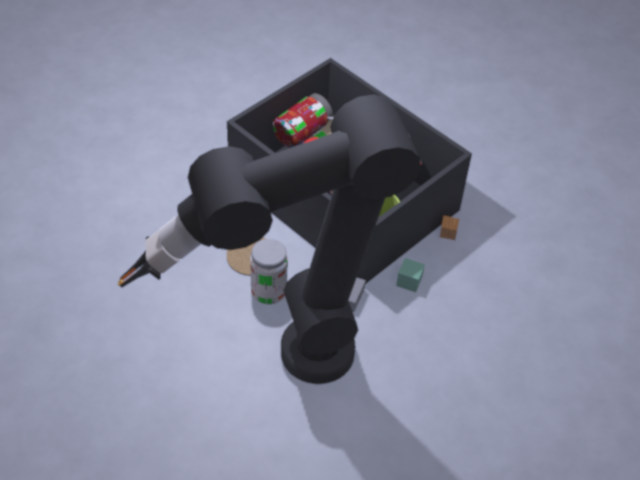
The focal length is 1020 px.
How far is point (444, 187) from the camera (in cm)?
203.3
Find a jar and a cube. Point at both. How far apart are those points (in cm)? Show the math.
Jar: at (302, 120), depth ≈ 211.7 cm
Cube: at (410, 275), depth ≈ 199.1 cm
Gap in the image plane ≈ 38.3 cm
Depth gap = 211.7 - 199.1 = 12.6 cm
Total distance = √(gap in the image plane² + depth gap²) = √(38.3² + 12.6²) = 40.3 cm
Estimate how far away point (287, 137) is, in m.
2.128
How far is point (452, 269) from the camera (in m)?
2.059
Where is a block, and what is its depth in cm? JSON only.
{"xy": [357, 293], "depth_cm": 197.0}
